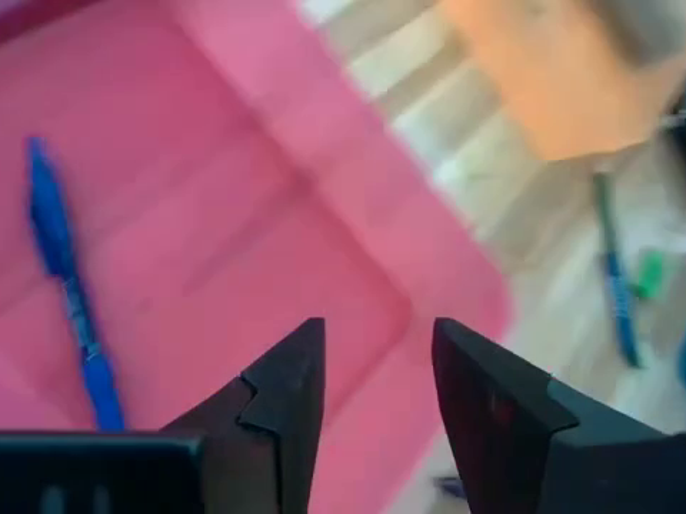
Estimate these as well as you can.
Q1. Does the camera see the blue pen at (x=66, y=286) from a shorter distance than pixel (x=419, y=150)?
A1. yes

